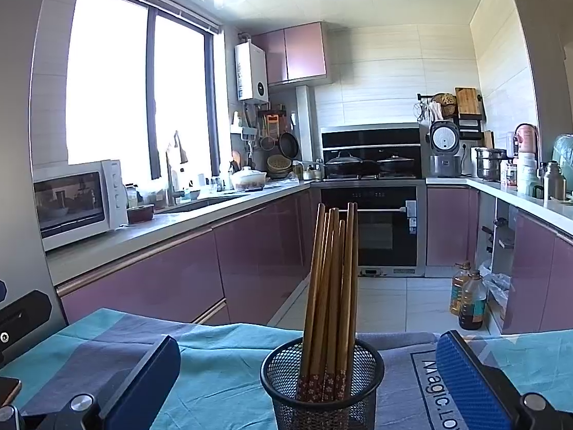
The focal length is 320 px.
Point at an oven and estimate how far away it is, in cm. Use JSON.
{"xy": [391, 205], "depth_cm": 234.9}
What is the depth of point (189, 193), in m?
1.813
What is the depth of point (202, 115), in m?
2.264
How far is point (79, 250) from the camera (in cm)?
71.7
